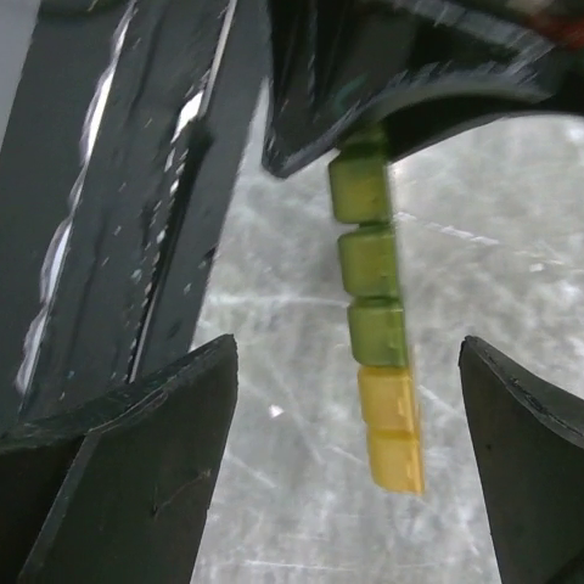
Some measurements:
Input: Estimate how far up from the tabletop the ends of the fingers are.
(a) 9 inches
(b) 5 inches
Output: (a) 9 inches
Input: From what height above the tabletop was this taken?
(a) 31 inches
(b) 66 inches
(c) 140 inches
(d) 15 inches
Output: (d) 15 inches
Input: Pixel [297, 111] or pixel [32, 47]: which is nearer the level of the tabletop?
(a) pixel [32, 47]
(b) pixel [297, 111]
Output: (a) pixel [32, 47]
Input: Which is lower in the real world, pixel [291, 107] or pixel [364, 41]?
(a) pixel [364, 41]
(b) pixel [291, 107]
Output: (b) pixel [291, 107]
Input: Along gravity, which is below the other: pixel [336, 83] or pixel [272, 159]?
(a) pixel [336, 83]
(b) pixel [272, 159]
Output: (b) pixel [272, 159]
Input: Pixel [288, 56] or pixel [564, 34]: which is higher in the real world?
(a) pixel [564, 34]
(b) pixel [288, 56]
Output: (a) pixel [564, 34]
